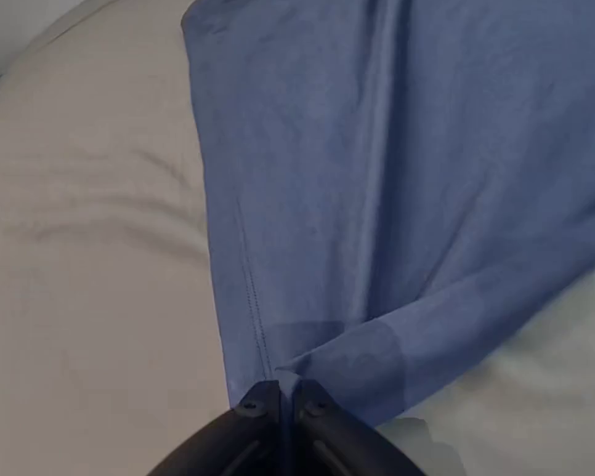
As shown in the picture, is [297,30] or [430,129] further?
[297,30]

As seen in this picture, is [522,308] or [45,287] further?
[45,287]

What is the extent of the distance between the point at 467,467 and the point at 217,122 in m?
0.254

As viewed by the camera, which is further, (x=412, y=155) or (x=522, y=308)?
(x=412, y=155)

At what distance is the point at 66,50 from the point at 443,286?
80.0 cm

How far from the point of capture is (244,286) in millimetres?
168

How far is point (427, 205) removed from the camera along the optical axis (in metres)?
0.162

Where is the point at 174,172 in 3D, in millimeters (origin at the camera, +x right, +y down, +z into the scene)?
(-87, -46, 233)

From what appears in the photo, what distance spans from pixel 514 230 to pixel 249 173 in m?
0.147

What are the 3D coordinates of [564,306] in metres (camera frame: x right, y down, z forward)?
(0.120, 0.031, 0.126)

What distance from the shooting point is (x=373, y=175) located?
6.72 inches

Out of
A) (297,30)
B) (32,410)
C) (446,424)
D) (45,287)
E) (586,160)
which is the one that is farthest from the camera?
(297,30)

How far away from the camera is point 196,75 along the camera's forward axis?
29.1 centimetres

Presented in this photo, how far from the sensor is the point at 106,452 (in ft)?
0.479

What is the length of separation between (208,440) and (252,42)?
31.2 cm

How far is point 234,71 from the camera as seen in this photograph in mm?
270

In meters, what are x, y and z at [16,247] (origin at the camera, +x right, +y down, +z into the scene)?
(-0.260, 0.010, 0.256)

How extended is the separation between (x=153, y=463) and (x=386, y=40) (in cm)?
29.7

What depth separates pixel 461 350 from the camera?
0.402 ft

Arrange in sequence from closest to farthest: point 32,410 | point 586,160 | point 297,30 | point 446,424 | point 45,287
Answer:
point 446,424 < point 586,160 < point 32,410 < point 45,287 < point 297,30

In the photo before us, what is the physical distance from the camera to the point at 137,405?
0.512ft

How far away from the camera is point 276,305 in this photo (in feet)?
0.515

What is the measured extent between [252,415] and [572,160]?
193 millimetres
